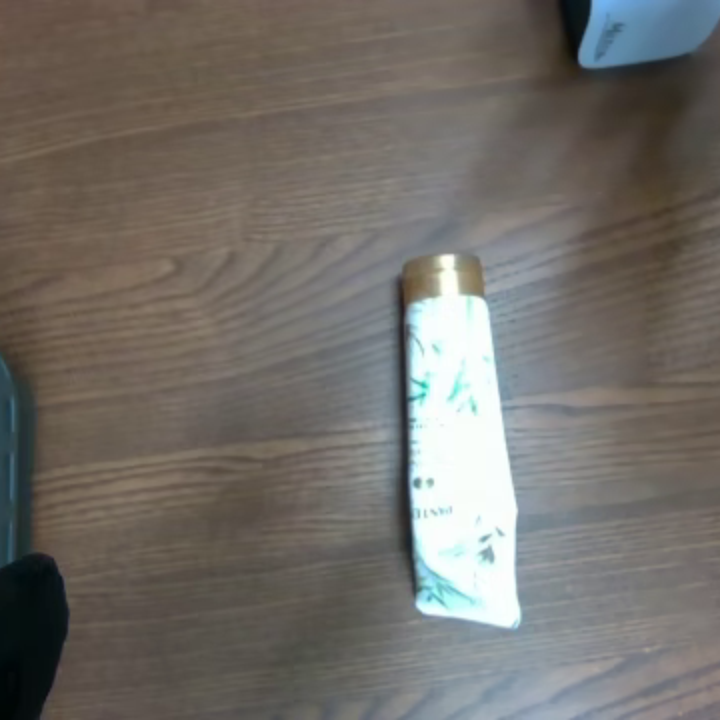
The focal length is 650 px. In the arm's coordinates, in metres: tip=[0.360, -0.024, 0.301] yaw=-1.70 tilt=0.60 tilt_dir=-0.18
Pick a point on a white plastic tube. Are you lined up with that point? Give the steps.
White plastic tube: at (459, 461)
Spot straight below the gripper: (374, 489)
Error right in the image ≈ 0.046 m
Error up in the image ≈ 0.018 m
Image right, in the arm's axes = (cos(yaw), sin(yaw)) = (cos(-1.70), sin(-1.70)) = (-0.129, -0.992)
Image up, in the arm's axes = (-sin(yaw), cos(yaw)) = (0.992, -0.129)
Move = error right × image right + error up × image up = 0.046 × (-0.129, -0.992) + 0.018 × (0.992, -0.129) = (0.012, -0.048) m
New position = tip + move = (0.360, -0.024) + (0.012, -0.048) = (0.372, -0.072) m
Distance to move = √(0.012² + (-0.048)²) = 0.049 m
Lined up (within 0.02 m)? 0.049 ≥ 0.02, so no
